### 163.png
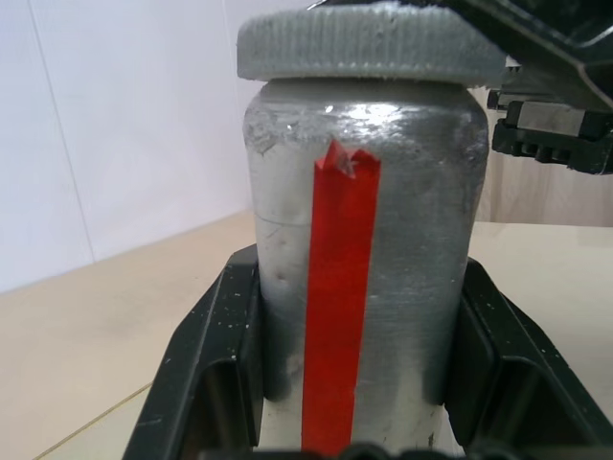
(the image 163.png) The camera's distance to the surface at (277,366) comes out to 7.1 cm.
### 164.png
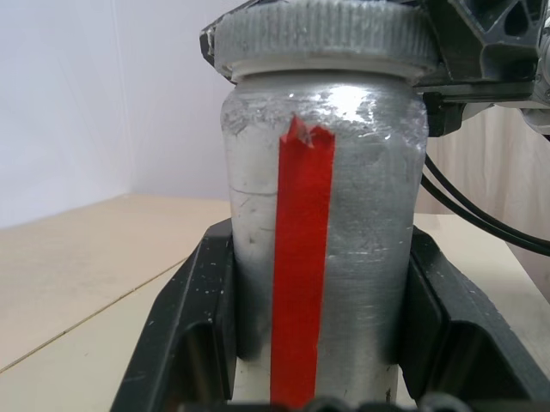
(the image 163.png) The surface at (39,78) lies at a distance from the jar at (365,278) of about 64.2 cm.
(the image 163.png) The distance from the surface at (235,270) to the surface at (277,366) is 2.0 cm.
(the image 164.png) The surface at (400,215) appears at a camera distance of 6.3 cm.
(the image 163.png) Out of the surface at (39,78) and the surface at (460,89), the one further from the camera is the surface at (39,78).
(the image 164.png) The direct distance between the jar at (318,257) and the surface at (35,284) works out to 41.4 cm.
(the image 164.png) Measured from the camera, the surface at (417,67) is 6.1 cm away.
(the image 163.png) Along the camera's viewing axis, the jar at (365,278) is 6.0 cm out.
